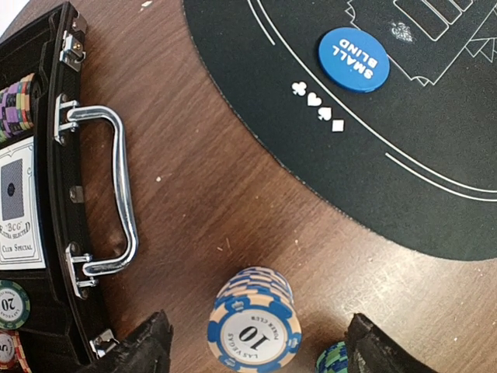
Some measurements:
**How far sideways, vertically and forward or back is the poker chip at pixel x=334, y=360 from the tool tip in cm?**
Right 4.6cm, down 5.9cm, forward 1.6cm

